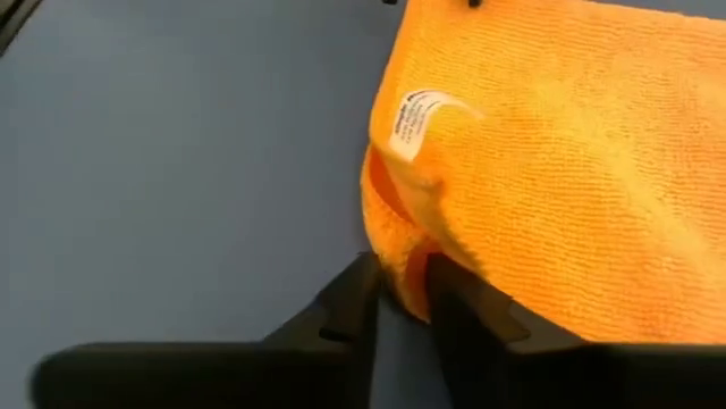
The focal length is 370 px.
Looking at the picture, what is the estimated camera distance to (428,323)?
0.117 metres

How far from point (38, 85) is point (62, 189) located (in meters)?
0.067

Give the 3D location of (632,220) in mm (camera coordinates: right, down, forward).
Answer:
(85, 5, 115)

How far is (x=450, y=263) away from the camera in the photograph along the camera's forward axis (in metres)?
0.095

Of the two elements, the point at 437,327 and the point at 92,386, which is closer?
the point at 92,386

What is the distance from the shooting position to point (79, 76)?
0.584ft

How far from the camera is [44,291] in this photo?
126 mm

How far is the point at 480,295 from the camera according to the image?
76mm

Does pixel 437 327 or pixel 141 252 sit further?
pixel 141 252

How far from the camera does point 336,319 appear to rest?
2.58 inches

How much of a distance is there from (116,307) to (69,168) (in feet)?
0.229

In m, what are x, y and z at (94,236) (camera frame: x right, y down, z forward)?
(-0.101, 0.012, 0.138)

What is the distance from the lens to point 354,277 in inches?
3.33

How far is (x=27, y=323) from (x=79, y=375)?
12.1cm

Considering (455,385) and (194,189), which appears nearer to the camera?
(455,385)

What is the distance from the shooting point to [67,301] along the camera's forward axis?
125 millimetres

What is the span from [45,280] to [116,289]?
26 mm

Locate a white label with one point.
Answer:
(415,114)
